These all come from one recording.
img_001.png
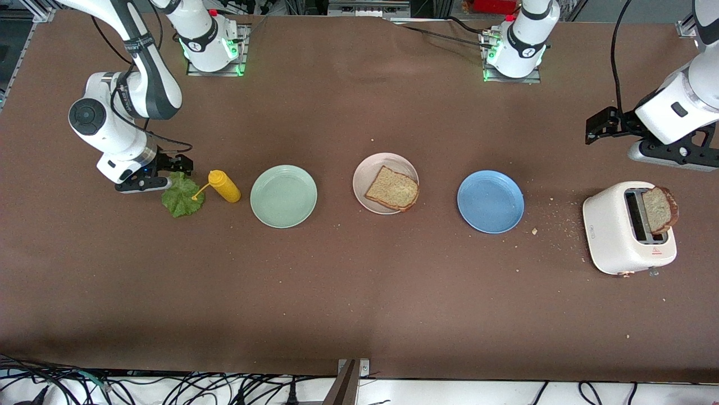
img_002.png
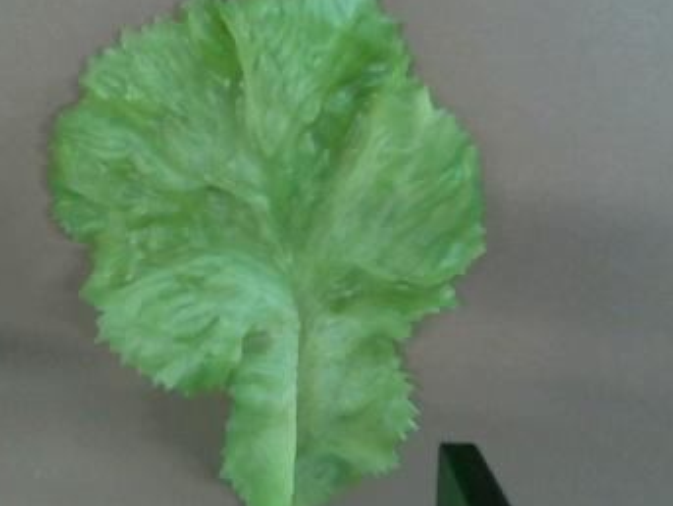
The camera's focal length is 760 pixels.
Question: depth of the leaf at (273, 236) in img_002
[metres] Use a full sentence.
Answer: Seen from the camera, the leaf at (273, 236) in img_002 lies at a depth of 0.215 meters.

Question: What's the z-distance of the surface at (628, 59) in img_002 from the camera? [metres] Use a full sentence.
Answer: The surface at (628, 59) in img_002 lies at roughly 0.223 meters from the camera.

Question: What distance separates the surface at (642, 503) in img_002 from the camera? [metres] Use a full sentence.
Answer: From where the picture was taken, the surface at (642, 503) in img_002 is about 0.267 meters away.

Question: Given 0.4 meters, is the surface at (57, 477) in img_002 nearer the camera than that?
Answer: Yes

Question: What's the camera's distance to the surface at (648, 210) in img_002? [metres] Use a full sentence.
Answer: The distance between the lens and the surface at (648, 210) in img_002 is 0.237 meters.

